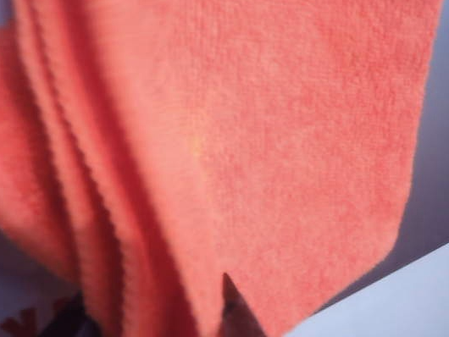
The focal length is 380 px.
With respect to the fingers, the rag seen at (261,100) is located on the right.
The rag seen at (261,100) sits 5 inches from the camera.
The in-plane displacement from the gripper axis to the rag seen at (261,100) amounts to 1 inch right and 1 inch up.
